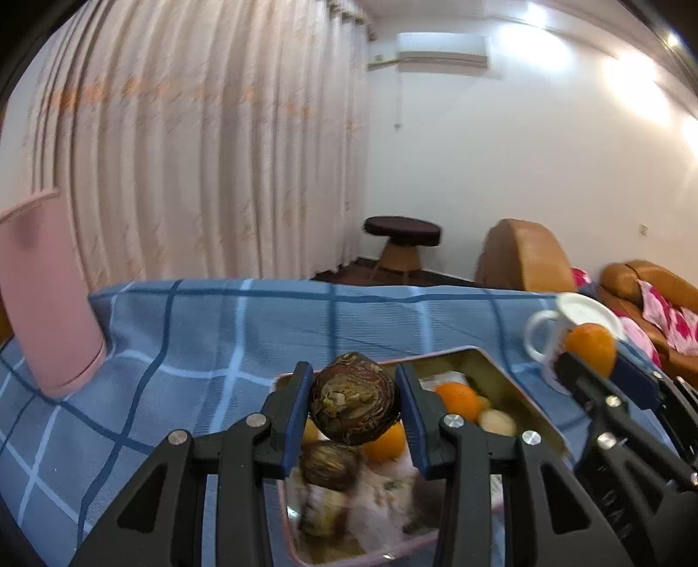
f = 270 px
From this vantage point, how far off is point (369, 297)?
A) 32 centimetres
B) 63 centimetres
A) 32 centimetres

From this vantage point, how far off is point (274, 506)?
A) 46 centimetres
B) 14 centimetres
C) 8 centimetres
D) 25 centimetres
B) 14 centimetres

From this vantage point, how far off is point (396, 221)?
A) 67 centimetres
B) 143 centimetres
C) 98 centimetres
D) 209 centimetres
D) 209 centimetres

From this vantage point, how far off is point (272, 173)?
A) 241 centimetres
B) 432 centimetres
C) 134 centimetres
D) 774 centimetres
C) 134 centimetres

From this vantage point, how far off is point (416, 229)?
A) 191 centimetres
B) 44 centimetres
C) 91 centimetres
A) 191 centimetres

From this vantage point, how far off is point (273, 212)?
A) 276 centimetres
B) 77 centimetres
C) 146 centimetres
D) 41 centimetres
C) 146 centimetres

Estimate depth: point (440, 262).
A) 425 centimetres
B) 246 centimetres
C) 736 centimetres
B) 246 centimetres

